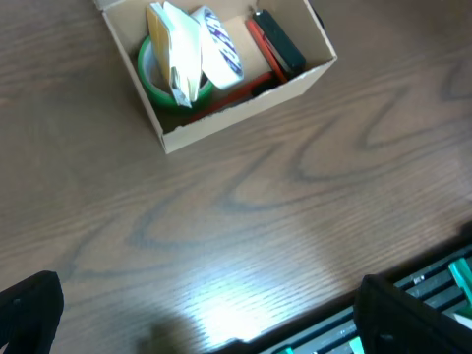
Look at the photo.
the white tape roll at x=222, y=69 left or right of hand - right
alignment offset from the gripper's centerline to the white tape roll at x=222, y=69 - right by 2 centimeters / up by 3 centimeters
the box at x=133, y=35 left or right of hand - left
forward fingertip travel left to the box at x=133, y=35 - 32 centimeters
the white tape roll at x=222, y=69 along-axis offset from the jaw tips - 28 centimeters
